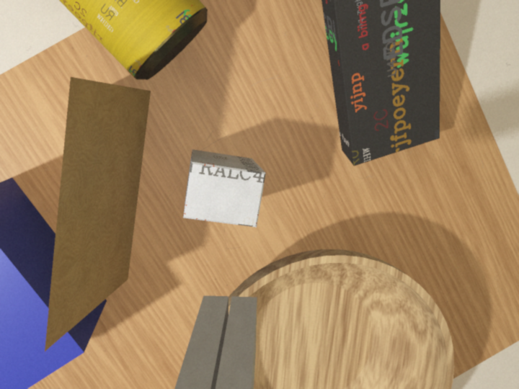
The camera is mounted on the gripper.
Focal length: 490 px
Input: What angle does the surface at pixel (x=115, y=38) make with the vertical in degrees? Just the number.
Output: 45
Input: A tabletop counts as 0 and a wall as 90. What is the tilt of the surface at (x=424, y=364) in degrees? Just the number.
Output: 67
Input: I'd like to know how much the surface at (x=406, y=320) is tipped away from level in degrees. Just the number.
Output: 50
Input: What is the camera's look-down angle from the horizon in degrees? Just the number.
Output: 77
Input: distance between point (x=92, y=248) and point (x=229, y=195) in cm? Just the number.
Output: 7
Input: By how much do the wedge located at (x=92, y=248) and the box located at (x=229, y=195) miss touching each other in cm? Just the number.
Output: 3
